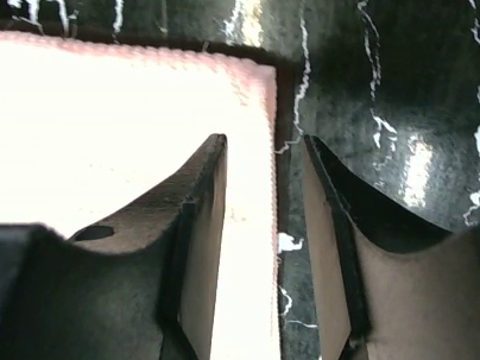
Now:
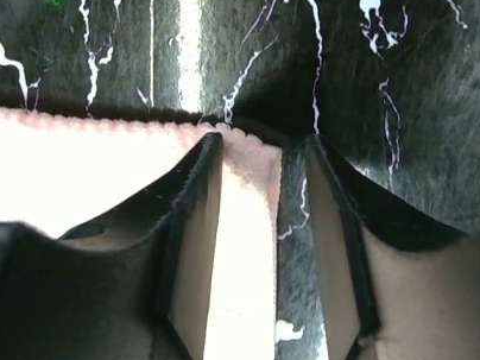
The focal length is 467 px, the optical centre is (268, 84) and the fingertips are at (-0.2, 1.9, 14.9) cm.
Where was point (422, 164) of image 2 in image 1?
[401, 80]
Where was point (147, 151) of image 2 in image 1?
[160, 76]
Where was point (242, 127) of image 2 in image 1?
[240, 49]
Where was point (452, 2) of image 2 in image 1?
out of view
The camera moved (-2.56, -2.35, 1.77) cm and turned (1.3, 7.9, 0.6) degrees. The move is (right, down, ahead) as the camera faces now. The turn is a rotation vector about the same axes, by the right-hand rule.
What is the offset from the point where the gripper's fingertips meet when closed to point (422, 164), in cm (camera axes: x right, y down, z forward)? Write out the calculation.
In image 1: (401, 80)
Lens distortion: small
With the camera's turn undone = (401, 80) rotated by (-1.3, -7.9, -0.6) degrees = (334, 90)
Disparity in x = 334 - 422 = -88 px
Pixels from centre = 334 - 268 = 66 px
Depth = (focal length * move right - pixels from centre * move ahead) / disparity = (467 * (-2.56) - 66 * 1.77) / (-88) = (-1195.52 - 116.82) / (-88) = -1312.34 / (-88) = 14.9 cm
Right of the camera = (x - centre x) * depth / focal length = (422 - 268) * 14.9 / 467 = 4.9 cm
Down from the camera = (y - centre y) * depth / focal length = (164 - 84) * 14.9 / 467 = 2.6 cm
Offset = (right, down, depth) - fingertips = (4.9, 2.6, 14.9) - (-0.2, 1.9, 14.9) = (5.1, 0.7, 0.0) cm
Between the fingers? no
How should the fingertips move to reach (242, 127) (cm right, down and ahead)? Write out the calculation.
In image 1: (240, 49)
Lens distortion: small
With the camera's turn undone = (240, 49) rotated by (-1.3, -7.9, -0.6) degrees = (174, 60)
Disparity in x = 174 - 242 = -68 px
Pixels from centre = 174 - 268 = -94 px
Depth = (focal length * move right - pixels from centre * move ahead) / disparity = (467 * (-2.56) - (-94) * 1.77) / (-68) = (-1195.52 - (-166.38)) / (-68) = -1029.14 / (-68) = 15.1 cm
Right of the camera = (x - centre x) * depth / focal length = (242 - 268) * 15.1 / 467 = -0.8 cm
Down from the camera = (y - centre y) * depth / focal length = (127 - 84) * 15.1 / 467 = 1.4 cm
Offset = (right, down, depth) - fingertips = (-0.8, 1.4, 15.1) - (-0.2, 1.9, 14.9) = (-0.6, -0.5, 0.2) cm
Between the fingers? maybe
